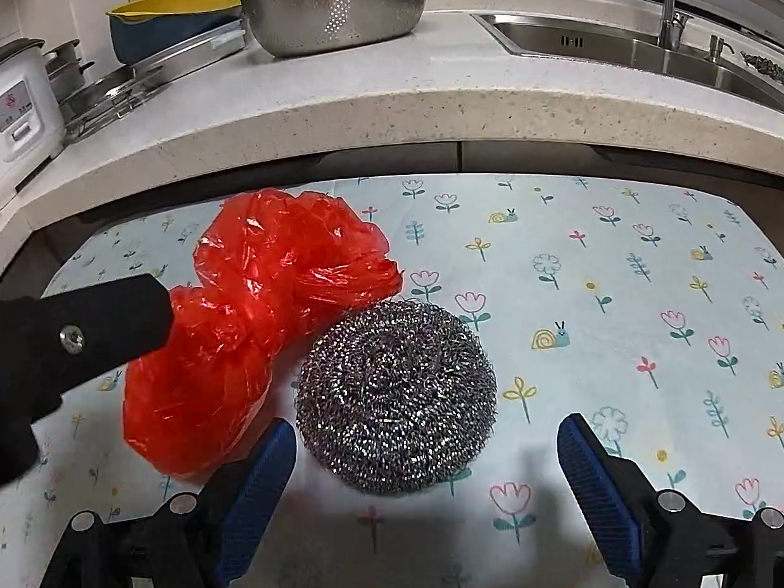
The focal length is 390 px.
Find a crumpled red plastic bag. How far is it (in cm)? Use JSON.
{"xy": [253, 327], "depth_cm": 12.9}
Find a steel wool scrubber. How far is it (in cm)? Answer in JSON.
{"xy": [395, 395], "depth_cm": 12.6}
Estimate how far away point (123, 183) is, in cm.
25.8
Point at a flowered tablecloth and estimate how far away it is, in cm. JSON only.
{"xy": [646, 306], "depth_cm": 18.4}
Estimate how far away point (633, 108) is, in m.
0.226
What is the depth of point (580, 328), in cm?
17.9
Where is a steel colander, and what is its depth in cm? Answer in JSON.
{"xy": [336, 2], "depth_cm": 30.8}
